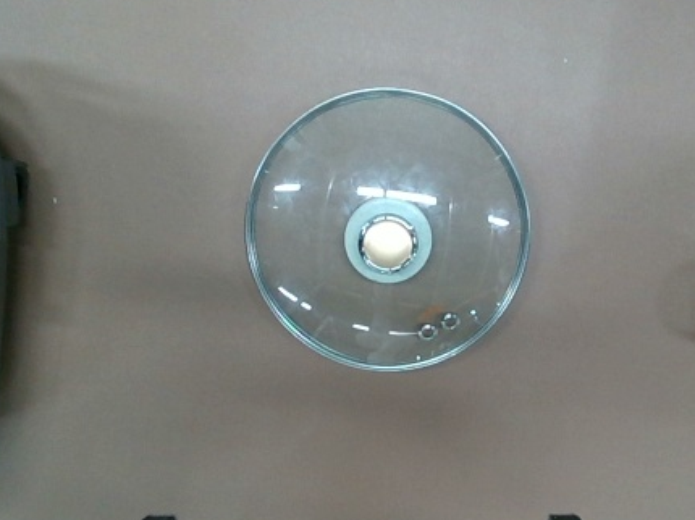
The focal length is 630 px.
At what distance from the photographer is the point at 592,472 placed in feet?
1.79

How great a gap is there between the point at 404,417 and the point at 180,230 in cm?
25.4

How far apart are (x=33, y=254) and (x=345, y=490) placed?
1.123ft

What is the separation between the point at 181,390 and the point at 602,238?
39.1 centimetres

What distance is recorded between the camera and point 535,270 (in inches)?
20.73

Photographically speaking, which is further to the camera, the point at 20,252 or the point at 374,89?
the point at 20,252

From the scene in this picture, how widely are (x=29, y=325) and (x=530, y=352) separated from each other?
0.44 meters

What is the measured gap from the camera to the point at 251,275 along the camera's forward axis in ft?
1.80

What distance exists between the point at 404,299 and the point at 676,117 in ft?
0.89

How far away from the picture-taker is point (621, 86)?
499 millimetres

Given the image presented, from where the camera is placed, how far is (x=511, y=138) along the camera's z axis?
0.51 meters

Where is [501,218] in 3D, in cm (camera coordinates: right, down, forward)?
(13.1, -3.5, 52.2)

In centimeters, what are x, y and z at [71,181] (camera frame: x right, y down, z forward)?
(-22.9, -6.5, 54.8)

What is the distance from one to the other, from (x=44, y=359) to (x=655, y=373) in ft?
1.78

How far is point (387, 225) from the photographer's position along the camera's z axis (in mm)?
513

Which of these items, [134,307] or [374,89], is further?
[134,307]

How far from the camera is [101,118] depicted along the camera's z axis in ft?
1.76

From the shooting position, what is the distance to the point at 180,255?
0.55 m

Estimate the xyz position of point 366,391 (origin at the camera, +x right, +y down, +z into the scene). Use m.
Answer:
(0.017, 0.117, 0.553)

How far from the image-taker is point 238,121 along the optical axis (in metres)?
0.53

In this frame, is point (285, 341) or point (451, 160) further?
point (285, 341)
